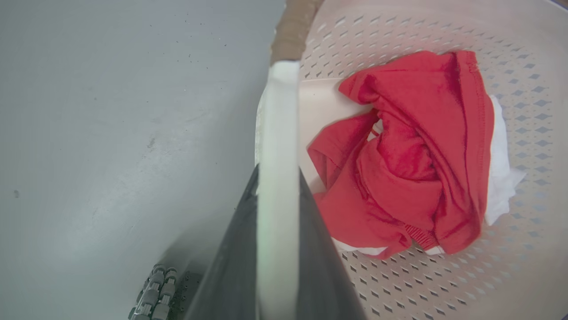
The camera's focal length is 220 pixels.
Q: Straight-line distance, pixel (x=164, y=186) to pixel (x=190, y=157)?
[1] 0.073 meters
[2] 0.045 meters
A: [2]
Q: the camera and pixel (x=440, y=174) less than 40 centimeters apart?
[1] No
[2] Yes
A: [2]
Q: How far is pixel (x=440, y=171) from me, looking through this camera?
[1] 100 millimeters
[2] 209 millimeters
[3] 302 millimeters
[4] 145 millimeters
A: [2]
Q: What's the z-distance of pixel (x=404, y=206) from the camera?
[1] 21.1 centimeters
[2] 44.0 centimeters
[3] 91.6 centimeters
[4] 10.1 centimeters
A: [1]
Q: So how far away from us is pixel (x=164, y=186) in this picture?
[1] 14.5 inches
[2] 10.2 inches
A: [2]
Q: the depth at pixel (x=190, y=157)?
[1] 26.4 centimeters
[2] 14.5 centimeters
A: [1]
